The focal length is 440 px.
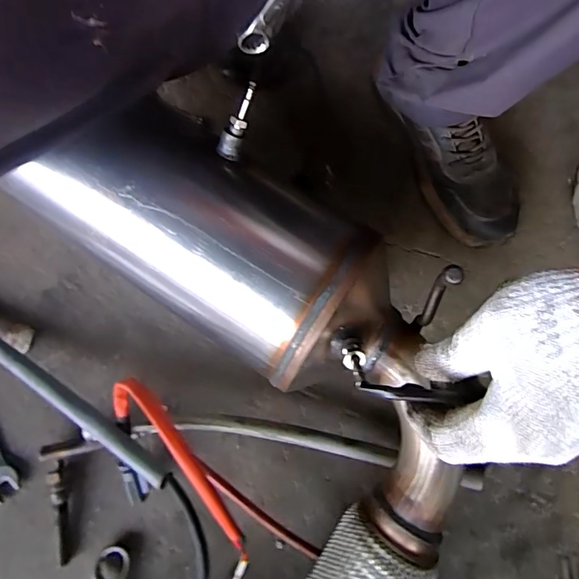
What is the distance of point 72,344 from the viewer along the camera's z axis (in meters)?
0.51

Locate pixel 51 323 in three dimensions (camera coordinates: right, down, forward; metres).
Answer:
(-0.255, 0.031, 0.517)

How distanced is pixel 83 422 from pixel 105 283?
15.5 cm

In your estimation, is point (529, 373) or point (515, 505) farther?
point (515, 505)

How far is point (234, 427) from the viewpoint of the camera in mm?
440

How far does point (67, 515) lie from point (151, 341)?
0.17 meters

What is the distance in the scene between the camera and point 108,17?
10.06 inches

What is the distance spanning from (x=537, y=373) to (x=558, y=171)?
42.9cm

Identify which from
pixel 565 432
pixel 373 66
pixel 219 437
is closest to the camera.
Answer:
pixel 565 432

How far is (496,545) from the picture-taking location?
1.463 feet

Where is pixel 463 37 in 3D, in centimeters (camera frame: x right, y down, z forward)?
(15.1, -21.8, 34.2)

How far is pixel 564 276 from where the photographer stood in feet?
0.72

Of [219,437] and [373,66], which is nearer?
[219,437]

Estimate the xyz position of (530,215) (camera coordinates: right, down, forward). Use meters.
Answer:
(0.299, -0.093, 0.508)

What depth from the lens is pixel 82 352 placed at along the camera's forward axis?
0.51 metres

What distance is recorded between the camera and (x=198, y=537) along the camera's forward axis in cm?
37.9

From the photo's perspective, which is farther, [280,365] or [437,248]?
[437,248]

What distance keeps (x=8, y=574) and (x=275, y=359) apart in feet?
1.13

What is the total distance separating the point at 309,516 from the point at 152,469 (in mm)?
160

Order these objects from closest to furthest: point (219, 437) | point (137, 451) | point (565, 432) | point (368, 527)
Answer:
1. point (565, 432)
2. point (368, 527)
3. point (137, 451)
4. point (219, 437)

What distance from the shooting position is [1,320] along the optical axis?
0.52 m

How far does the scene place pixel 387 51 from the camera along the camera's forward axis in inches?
18.18
